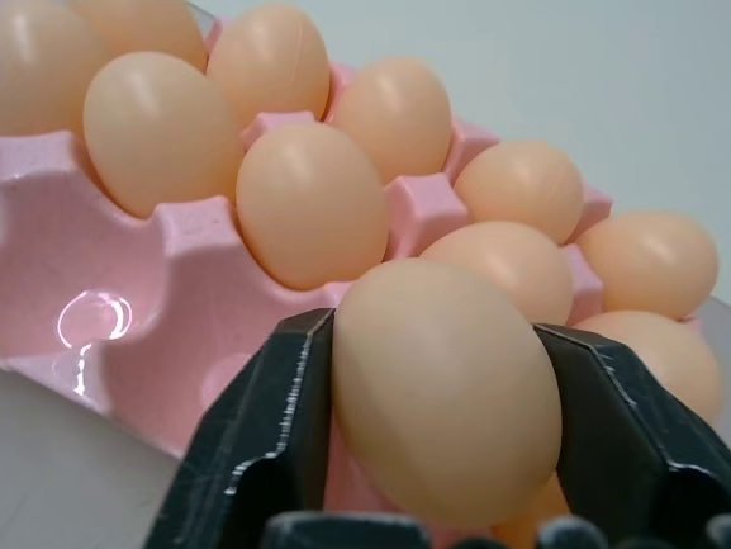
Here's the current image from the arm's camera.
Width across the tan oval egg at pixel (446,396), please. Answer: 3.6 centimeters.
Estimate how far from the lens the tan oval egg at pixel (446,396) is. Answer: 7.5 centimeters.
